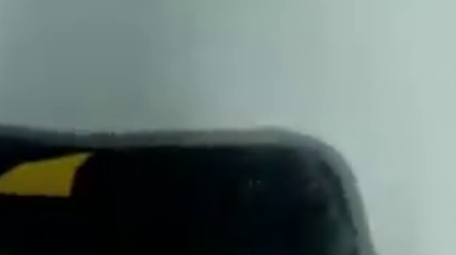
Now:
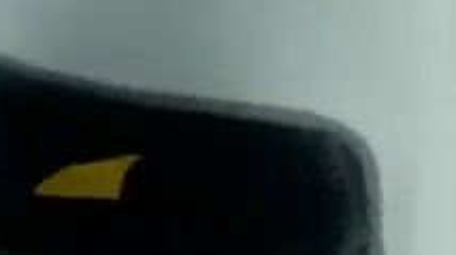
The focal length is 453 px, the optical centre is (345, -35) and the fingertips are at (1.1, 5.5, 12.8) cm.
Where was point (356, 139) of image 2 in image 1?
[328, 150]
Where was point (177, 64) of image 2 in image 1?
[139, 102]
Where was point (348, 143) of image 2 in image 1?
[320, 155]
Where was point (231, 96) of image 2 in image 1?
[195, 126]
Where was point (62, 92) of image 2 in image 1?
[30, 145]
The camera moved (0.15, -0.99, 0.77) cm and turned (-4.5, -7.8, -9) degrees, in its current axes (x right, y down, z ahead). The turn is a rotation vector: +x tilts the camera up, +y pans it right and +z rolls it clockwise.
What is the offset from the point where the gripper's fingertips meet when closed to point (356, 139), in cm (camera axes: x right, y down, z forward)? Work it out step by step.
Match in image 1: (328, 150)
Lens distortion: noticeable, but triangulation still works here
With the camera's turn undone = (328, 150) rotated by (4.5, 7.8, 9) degrees = (364, 110)
Disparity in y = 110 - 139 = -29 px
Pixels from centre = 110 - (-35) = 145 px
Depth = (focal length * move down - pixels from centre * move ahead) / disparity = (453 * (-0.99) - 145 * 0.77) / (-29) = (-448.47 - 111.65) / (-29) = -560.12 / (-29) = 19.3 cm
Right of the camera ≈ 0.5 cm
Down from the camera ≈ 7.9 cm
Offset = (right, down, depth) - fingertips = (0.5, 7.9, 19.3) - (1.1, 5.5, 12.8) = (-0.6, 2.4, 6.5) cm
Between the fingers? no
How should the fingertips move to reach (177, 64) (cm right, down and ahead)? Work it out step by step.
Match in image 1: (139, 102)
Lens distortion: too large to triangulate
Estimated depth ≈ 19.0 cm
Right of the camera ≈ -7.5 cm
Down from the camera ≈ 4.5 cm
Offset = (right, down, depth) - fingertips = (-7.5, 4.5, 19.0) - (1.1, 5.5, 12.8) = (-8.6, -1.0, 6.2) cm
Between the fingers? no
